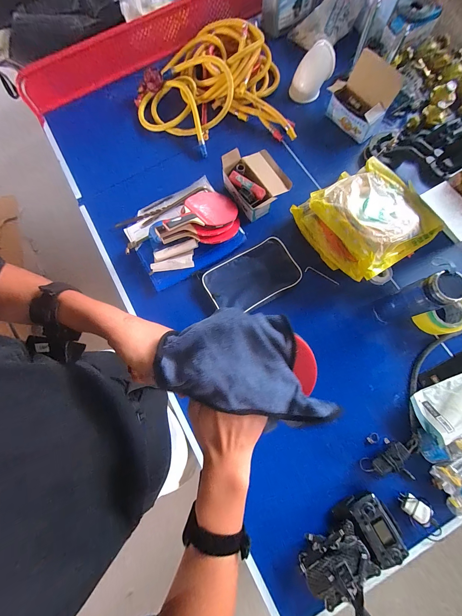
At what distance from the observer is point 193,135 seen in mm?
878

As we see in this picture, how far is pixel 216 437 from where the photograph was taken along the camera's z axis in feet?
0.98

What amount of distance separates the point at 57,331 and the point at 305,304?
23.95 inches

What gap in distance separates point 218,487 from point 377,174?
79.6cm

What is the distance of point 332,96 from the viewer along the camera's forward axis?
810 mm

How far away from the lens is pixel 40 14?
983 mm

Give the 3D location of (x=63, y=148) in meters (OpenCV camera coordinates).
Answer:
(-0.614, -0.582, 0.892)

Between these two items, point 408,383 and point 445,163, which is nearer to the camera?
point 408,383

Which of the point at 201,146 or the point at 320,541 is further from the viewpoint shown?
the point at 201,146

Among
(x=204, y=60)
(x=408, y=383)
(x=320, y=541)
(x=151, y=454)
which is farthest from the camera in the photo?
(x=204, y=60)

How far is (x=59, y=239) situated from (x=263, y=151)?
1.55 metres

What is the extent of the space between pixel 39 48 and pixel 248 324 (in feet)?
5.12

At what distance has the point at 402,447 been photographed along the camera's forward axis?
1.943 feet

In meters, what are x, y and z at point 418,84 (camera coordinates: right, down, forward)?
(0.630, -0.750, 0.819)

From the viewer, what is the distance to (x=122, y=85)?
3.108 feet

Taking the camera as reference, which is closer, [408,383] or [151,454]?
[151,454]

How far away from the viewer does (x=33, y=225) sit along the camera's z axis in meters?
1.59

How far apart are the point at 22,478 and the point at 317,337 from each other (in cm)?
67.5

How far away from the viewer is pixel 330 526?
1.888 feet

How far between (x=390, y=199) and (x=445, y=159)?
0.35 m

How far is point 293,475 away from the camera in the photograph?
2.259 ft

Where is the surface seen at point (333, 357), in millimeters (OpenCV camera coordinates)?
(301, 145, 718)

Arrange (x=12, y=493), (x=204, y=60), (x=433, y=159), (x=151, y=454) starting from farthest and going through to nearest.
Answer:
(x=204, y=60) > (x=433, y=159) > (x=151, y=454) > (x=12, y=493)
